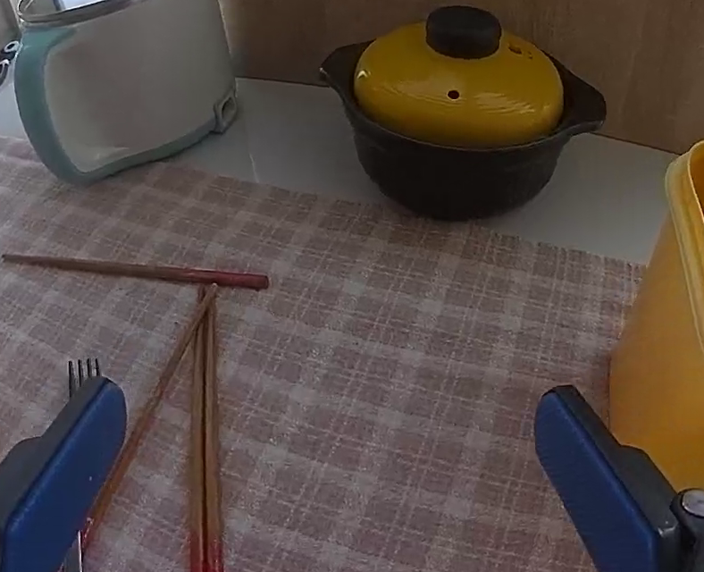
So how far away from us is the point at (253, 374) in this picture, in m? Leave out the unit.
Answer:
0.305
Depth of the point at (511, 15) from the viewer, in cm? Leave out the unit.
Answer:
38.6
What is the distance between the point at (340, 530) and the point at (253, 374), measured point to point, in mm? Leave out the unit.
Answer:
102
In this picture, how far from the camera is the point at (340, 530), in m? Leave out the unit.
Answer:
0.249
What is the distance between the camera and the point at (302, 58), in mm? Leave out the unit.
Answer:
479
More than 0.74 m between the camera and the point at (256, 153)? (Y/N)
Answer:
N.
